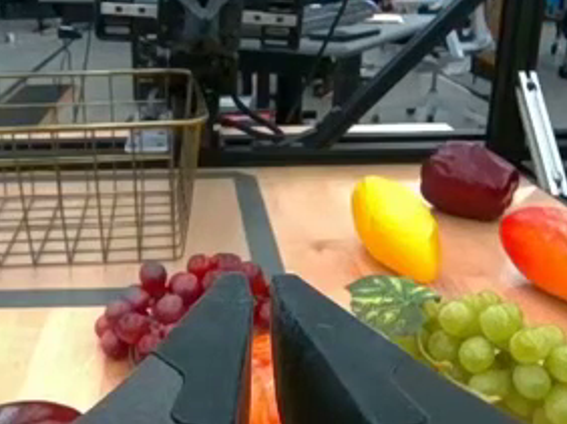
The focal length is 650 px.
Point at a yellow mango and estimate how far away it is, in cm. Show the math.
Position in the image: (397, 224)
Edge pixels: (372, 255), (425, 203)
Size in pixels = sqrt((425 - 372)**2 + (255 - 203)**2) = 74 px
Physical size ~ 5.7 cm
Distance = focal length * physical size / size in pixels = 650 * 5.7 / 74 = 50.1 cm
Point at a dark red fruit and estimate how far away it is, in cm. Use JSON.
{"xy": [151, 270], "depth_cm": 41.7}
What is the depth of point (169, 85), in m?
0.715
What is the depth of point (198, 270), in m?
0.418
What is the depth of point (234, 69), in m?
0.715
